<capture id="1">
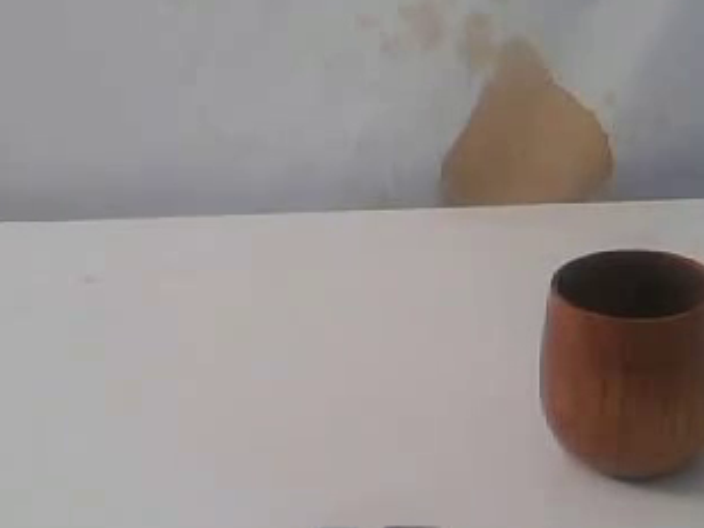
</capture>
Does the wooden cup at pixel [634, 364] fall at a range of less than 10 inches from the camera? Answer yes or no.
No

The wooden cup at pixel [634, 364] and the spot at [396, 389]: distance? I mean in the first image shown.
5.4 inches

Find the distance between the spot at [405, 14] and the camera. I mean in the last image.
26.1 inches

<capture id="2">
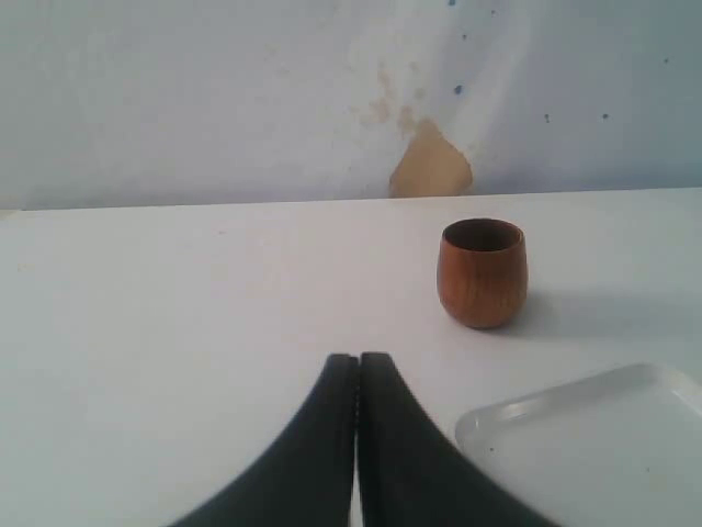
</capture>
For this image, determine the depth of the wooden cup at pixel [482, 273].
16.3 inches

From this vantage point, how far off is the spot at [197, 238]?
24.9 inches

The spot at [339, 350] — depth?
15.2 inches

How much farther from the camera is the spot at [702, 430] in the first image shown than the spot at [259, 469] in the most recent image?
14.0 inches

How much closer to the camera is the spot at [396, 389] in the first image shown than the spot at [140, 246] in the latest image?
4.2 inches

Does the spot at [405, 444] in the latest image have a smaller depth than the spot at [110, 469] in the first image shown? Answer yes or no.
Yes

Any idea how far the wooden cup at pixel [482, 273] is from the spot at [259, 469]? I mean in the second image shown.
14.2 inches

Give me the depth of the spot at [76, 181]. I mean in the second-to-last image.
29.0 inches

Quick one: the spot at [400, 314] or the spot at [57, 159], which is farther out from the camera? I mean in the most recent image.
The spot at [57, 159]

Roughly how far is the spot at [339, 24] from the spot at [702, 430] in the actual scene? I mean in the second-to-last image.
13.6 inches

